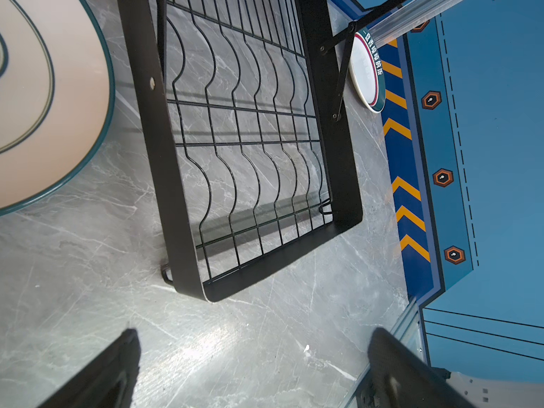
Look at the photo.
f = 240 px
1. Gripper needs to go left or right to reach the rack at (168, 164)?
Left
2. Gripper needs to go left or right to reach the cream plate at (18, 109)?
Left
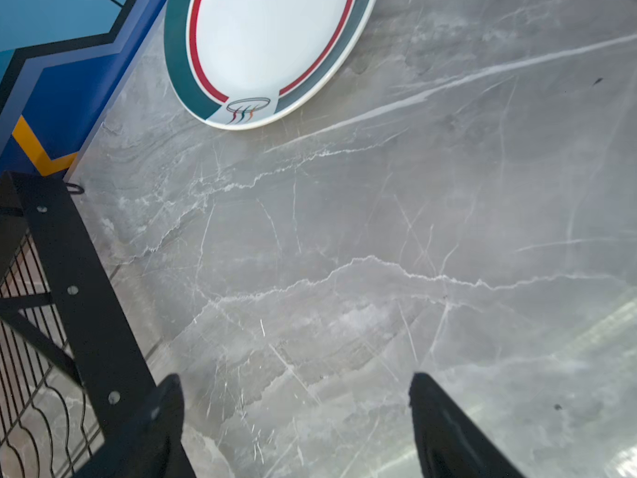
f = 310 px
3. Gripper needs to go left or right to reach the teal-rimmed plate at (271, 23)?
Left
